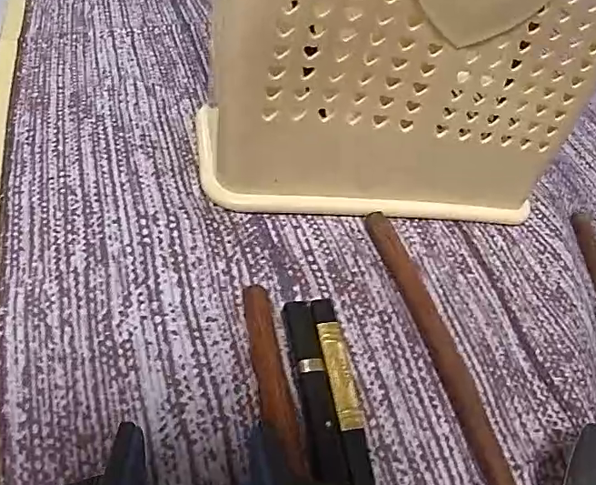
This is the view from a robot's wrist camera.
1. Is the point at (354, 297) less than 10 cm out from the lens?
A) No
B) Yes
A
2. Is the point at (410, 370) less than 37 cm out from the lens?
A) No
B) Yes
B
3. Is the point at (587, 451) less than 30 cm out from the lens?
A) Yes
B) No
A
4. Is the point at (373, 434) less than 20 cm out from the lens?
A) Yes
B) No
A
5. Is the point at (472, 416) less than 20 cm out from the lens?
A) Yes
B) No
A
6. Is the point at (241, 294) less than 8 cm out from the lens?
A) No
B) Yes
A
